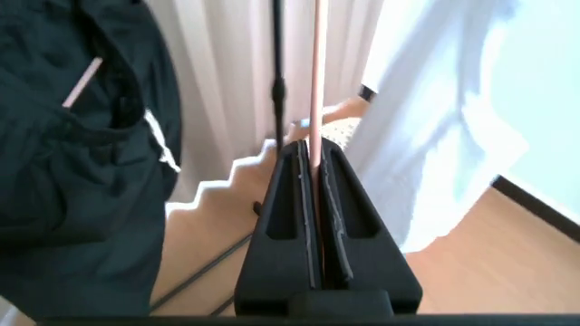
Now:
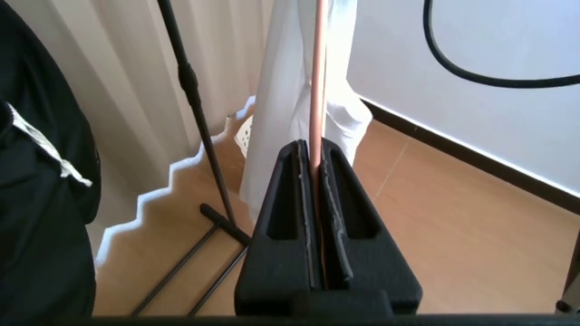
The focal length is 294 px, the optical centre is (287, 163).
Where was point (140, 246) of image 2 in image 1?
[193, 228]
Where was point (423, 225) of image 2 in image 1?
[475, 275]
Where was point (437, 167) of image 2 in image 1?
[502, 216]
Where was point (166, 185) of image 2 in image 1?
[226, 177]
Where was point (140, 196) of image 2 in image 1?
[201, 183]
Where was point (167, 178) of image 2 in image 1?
[229, 172]
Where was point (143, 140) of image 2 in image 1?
[217, 134]
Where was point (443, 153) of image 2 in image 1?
[512, 203]
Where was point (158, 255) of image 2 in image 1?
[207, 240]
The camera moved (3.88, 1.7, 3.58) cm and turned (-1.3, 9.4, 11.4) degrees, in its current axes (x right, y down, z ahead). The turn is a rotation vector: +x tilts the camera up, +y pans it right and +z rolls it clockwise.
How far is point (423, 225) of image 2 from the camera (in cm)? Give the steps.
Same point in image 1: (475, 275)
Lens distortion: small
Without the rotation = (475, 275) rotated by (1.3, -9.4, -11.4) degrees = (428, 227)
Shift in x = 428 - 423 = 5 px, too small to triangulate
Estimated depth ≈ 113.3 cm
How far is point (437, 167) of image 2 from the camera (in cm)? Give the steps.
Same point in image 1: (502, 216)
Lens distortion: small
Without the rotation = (502, 216) rotated by (1.3, -9.4, -11.4) degrees = (440, 170)
Shift in x = 440 - 437 = 3 px, too small to triangulate
Estimated depth ≈ 129.8 cm
